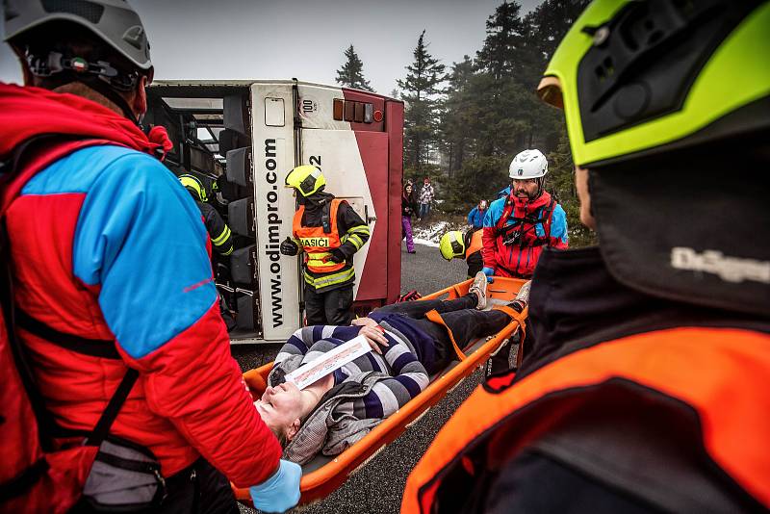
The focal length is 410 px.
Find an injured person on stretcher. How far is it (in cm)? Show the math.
Position in the image: (369, 372)
Edges: (270, 427), (484, 302)
Size in pixels = √((484 − 270)² + (427 − 302)²) = 248 px
Real size ≈ 115.7 cm
Distance = focal length × real size ÷ size in pixels = 410 × 115.7 ÷ 248 = 191.3 cm
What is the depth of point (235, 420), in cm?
100.2
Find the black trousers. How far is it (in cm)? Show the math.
Position in the image: (453, 320)
Edges: (375, 310), (504, 327)
Size in pixels = √((504 − 375)² + (327 − 310)²) = 130 px
Real size ≈ 76.9 cm
Distance = focal length × real size ÷ size in pixels = 410 × 76.9 ÷ 130 = 242.5 cm
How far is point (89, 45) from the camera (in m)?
0.992
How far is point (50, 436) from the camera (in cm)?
93.7
